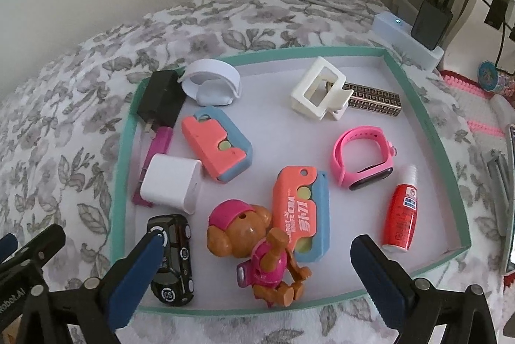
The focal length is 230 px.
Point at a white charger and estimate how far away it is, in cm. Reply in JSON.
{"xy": [172, 182], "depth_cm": 16.3}
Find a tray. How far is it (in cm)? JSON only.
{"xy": [284, 137], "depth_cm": 20.0}
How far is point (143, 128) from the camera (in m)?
0.219
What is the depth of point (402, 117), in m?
0.198
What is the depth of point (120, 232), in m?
0.159
